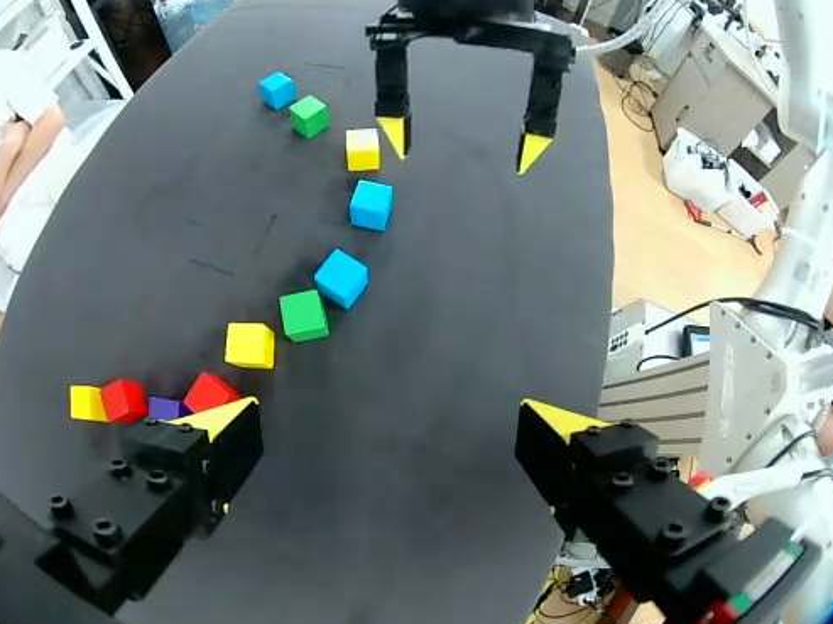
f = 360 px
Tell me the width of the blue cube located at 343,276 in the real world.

Approximately 3.6 centimeters.

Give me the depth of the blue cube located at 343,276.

Approximately 26.7 centimeters.

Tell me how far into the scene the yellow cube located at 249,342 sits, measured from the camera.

Approximately 24.5 centimeters.

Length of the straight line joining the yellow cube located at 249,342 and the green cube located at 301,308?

Approximately 4.7 centimeters.

